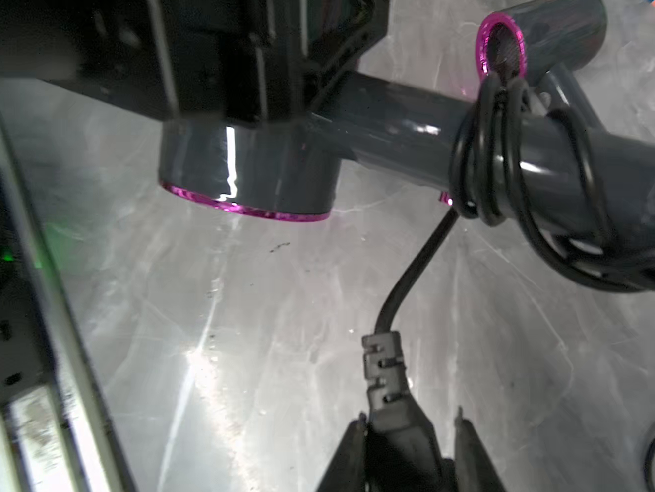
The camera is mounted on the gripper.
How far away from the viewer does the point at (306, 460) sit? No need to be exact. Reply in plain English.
254 millimetres or so.

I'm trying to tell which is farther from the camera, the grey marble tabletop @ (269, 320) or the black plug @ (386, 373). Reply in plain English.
The grey marble tabletop, by depth.

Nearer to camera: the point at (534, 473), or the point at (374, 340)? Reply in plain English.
the point at (374, 340)

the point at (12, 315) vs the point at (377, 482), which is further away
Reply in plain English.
That would be the point at (12, 315).

